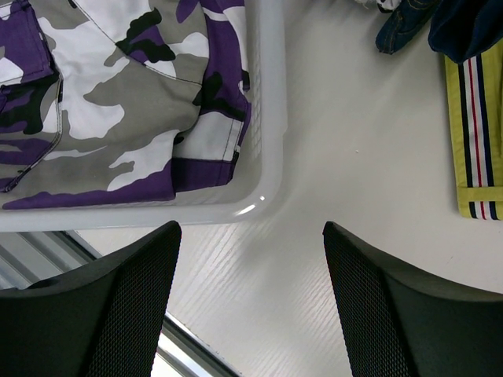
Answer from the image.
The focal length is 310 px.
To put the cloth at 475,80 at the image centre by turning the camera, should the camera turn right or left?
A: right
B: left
A: right
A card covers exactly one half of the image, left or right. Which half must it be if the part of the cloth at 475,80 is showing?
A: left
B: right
A: left
